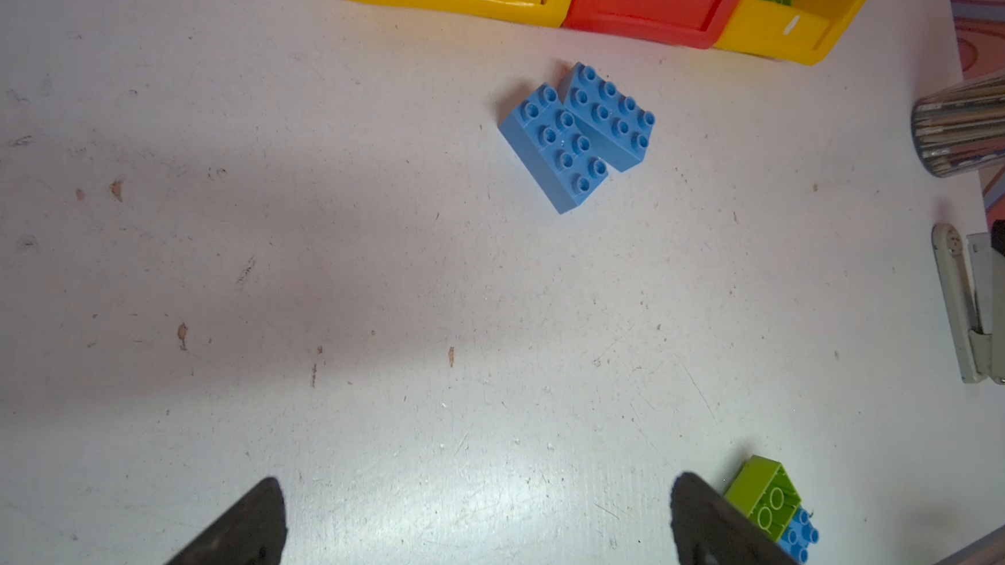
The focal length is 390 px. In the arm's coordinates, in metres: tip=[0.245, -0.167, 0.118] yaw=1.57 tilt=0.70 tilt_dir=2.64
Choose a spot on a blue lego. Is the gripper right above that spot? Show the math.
Blue lego: pixel (539, 129)
Where the gripper would land: (391, 419)
Error right in the picture ≈ 0.077 m
Error up in the picture ≈ 0.148 m
Picture right, in the arm's axes = (cos(yaw), sin(yaw)) = (cos(1.57), sin(1.57)) = (0.001, 1.000)
Picture up, in the arm's axes = (-sin(yaw), cos(yaw)) = (-1.000, 0.001)
Move = error right × picture right + error up × picture up = 0.077 × (0.001, 1.000) + 0.148 × (-1.000, 0.001) = (-0.148, 0.077) m
Target = tip + move = (0.245, -0.167) + (-0.148, 0.077) = (0.097, -0.090) m
Length of the move = √((-0.148)² + 0.077²) = 0.167 m
Lined up (within 0.02 m)? 0.167 ≥ 0.02, so no
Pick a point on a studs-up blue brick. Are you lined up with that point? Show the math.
Studs-up blue brick: pixel (616, 124)
Where the gripper would land: (391, 419)
Error right in the picture ≈ 0.128 m
Error up in the picture ≈ 0.158 m
Picture right, in the arm's axes = (cos(yaw), sin(yaw)) = (cos(1.57), sin(1.57)) = (0.001, 1.000)
Picture up, in the arm's axes = (-sin(yaw), cos(yaw)) = (-1.000, 0.001)
Move = error right × picture right + error up × picture up = 0.128 × (0.001, 1.000) + 0.158 × (-1.000, 0.001) = (-0.158, 0.128) m
Target = tip + move = (0.245, -0.167) + (-0.158, 0.128) = (0.087, -0.039) m
Length of the move = √((-0.158)² + 0.128²) = 0.203 m
Lined up (within 0.02 m)? 0.203 ≥ 0.02, so no
